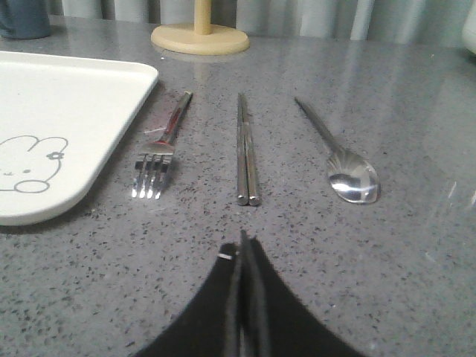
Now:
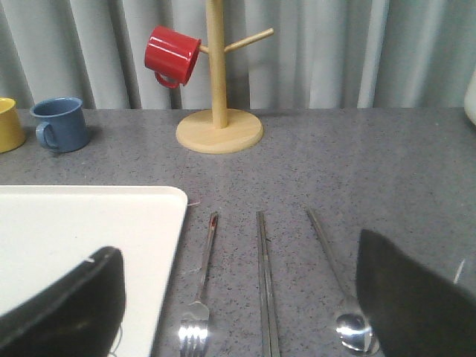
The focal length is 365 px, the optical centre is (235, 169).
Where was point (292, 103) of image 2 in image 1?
[281, 30]
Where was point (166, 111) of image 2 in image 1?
[143, 23]
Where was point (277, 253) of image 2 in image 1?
[259, 124]
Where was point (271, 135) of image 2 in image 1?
[258, 48]
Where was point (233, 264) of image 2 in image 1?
[207, 128]
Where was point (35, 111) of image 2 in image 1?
out of view
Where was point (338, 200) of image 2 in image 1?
[329, 94]
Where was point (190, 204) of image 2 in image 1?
[160, 83]
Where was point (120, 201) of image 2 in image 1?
[77, 74]
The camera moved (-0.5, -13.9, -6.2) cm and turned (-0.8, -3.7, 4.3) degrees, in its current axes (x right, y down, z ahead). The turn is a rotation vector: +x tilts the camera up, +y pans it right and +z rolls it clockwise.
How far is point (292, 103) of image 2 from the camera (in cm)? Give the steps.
Match in image 1: (281, 30)
Lens distortion: small
Without the rotation = (281, 30) rotated by (0.8, 3.7, -4.3) degrees = (295, 19)
Parallax in y = 19 - 103 = -84 px
Pixels from centre = 19 - 169 = -150 px
Depth = (focal length * move down - pixels from centre * move ahead) / parallax = (365 * (-13.9) - (-150) * (-6.2)) / (-84) = (-5073.5 - 930) / (-84) = -6003.5 / (-84) = 71.5 cm
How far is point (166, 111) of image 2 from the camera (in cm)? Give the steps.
Match in image 1: (143, 23)
Lens distortion: small
Without the rotation = (143, 23) rotated by (0.8, 3.7, -4.3) degrees = (157, 26)
Parallax in y = 26 - 111 = -85 px
Pixels from centre = 26 - 169 = -143 px
Depth = (focal length * move down - pixels from centre * move ahead) / parallax = (365 * (-13.9) - (-143) * (-6.2)) / (-85) = (-5073.5 - 886.6) / (-85) = -5960.1 / (-85) = 70.1 cm
